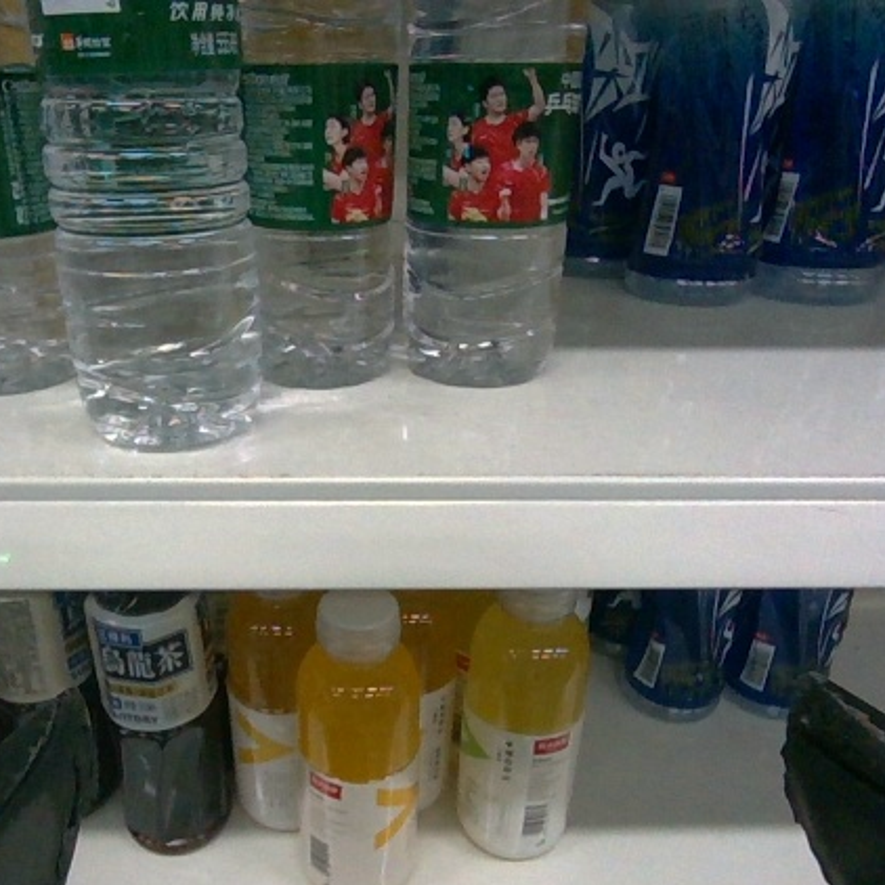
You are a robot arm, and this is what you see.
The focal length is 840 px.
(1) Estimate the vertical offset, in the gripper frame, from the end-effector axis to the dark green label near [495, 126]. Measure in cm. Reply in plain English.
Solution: The up/down move of the end effector in its own frame that lines it up with the dark green label near [495, 126] is 4.4 centimeters up.
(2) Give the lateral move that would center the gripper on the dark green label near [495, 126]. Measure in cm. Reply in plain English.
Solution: The arm's lateral step to align the jaws with the dark green label near [495, 126] is 3.6 centimeters to the right.
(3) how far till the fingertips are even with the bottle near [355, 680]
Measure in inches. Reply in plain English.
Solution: Projected onto the approach axis, the distance from the fingertips to the bottle near [355, 680] comes to 9.2 inches.
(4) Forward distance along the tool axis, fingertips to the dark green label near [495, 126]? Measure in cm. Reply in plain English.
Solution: Projected onto the approach axis, the distance from the fingertips to the dark green label near [495, 126] comes to 24.4 centimeters.
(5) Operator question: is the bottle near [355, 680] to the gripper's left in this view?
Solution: yes
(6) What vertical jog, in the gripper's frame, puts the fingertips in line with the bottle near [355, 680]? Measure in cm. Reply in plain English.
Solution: The up/down move of the end effector in its own frame that lines it up with the bottle near [355, 680] is 19.7 centimeters down.
